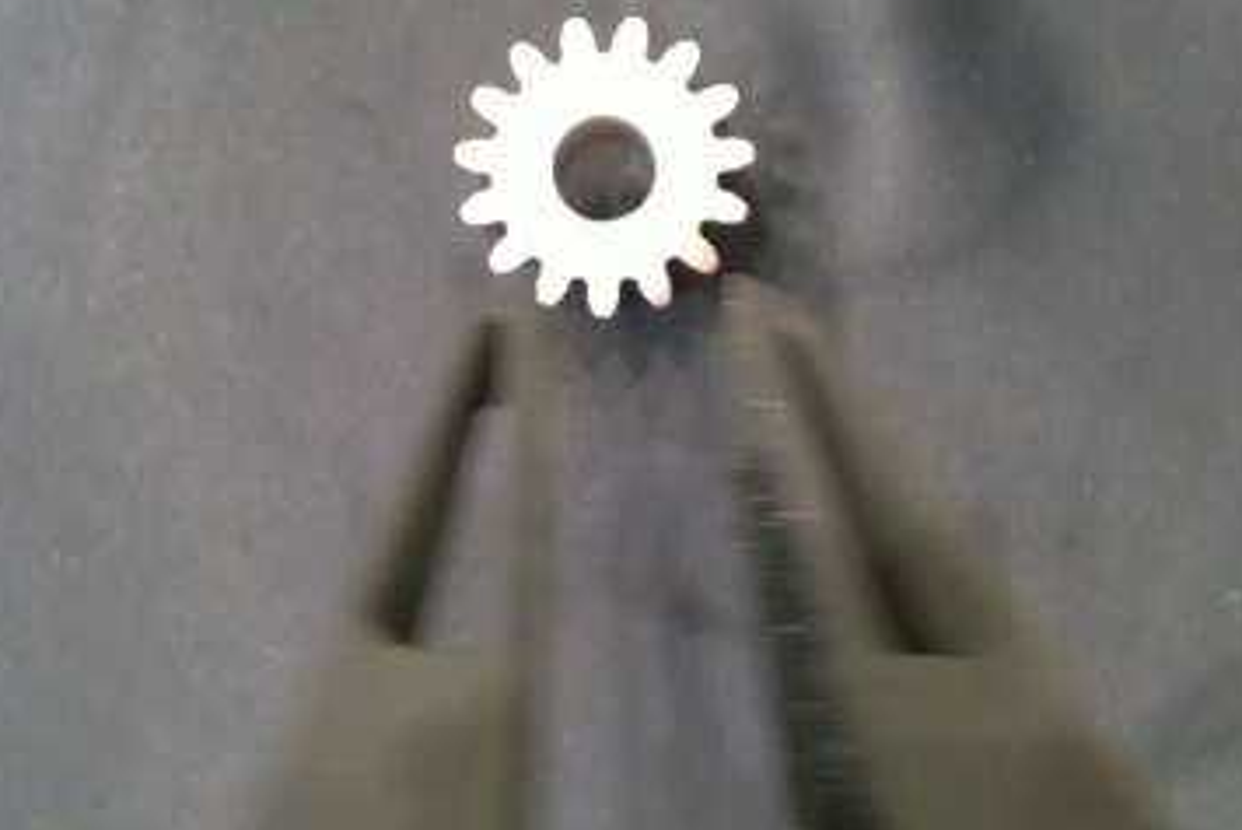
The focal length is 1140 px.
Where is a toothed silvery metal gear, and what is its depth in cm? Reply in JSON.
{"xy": [600, 96], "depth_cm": 16.9}
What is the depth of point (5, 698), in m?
0.20
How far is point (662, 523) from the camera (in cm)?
18.9
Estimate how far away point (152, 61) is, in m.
0.19
